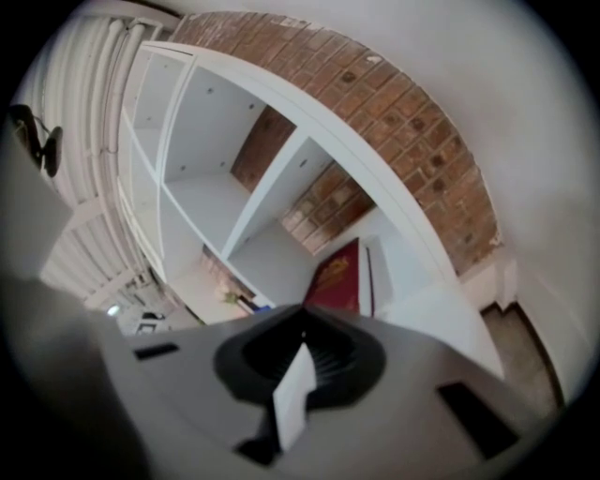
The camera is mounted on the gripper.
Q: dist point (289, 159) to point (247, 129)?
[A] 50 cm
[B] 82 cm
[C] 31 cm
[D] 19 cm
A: C
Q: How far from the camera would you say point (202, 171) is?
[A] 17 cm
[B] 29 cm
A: B
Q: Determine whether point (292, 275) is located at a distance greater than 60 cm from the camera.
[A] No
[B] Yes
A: A
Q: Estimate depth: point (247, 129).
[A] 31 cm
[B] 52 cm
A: A
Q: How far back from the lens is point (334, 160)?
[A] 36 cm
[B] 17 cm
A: A
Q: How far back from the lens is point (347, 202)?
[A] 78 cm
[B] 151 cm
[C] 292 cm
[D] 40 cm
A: D
